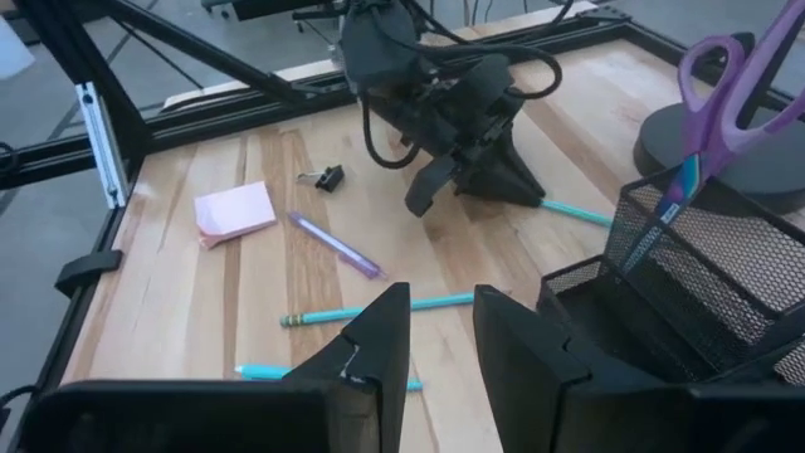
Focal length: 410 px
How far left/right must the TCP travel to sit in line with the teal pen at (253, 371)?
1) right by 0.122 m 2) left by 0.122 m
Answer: 2
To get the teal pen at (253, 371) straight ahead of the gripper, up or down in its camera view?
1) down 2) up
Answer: 1
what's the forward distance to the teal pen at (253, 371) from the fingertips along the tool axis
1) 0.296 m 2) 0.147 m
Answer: 2
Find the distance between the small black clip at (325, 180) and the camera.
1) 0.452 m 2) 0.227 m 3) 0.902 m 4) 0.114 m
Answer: 1
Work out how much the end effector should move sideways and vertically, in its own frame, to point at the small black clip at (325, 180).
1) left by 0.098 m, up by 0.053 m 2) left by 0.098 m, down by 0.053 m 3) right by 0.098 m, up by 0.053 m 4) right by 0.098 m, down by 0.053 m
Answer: 2
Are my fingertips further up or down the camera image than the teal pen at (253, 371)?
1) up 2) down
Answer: 1
